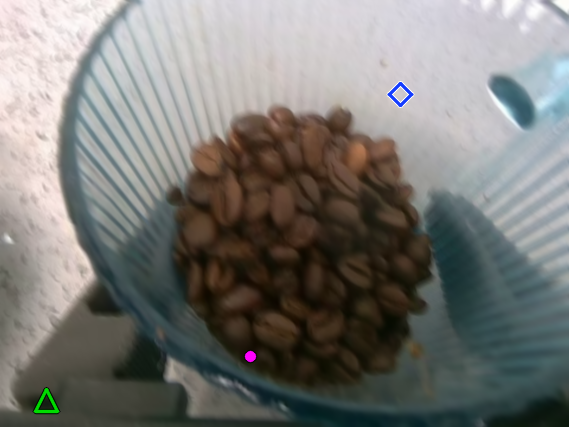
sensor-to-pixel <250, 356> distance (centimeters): 10
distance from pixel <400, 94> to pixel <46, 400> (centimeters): 13
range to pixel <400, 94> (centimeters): 13
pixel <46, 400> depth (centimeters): 6
